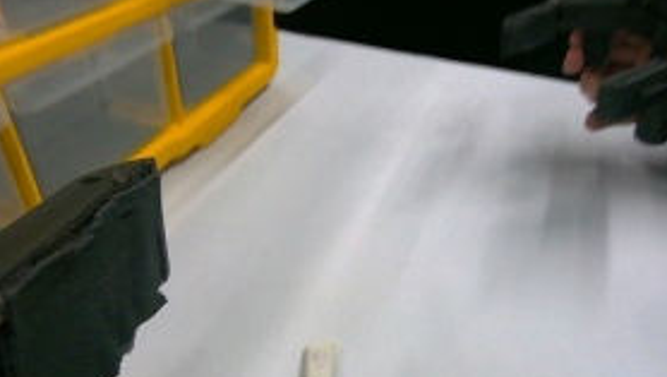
(1) What's the spatial distance between the spot at pixel (545, 234) and the spot at pixel (651, 10) (inches)?
Solution: 6.0
(2) Tell me the distance between the spot at pixel (406, 258) and the spot at pixel (233, 109). Answer in inches.
Solution: 8.0
(3) which one closer to camera, the spot at pixel (233, 109) or the spot at pixel (545, 234)?
Solution: spot at pixel (545, 234)
(4) camera distance: the spot at pixel (325, 114) less than the spot at pixel (663, 356)?
Solution: No.
(5) How far from the spot at pixel (663, 356) is the spot at pixel (325, 114) (inches)?
Solution: 11.8
(6) How far does the spot at pixel (406, 258) lie from the point of view of this shot (inches)?
Solution: 12.3
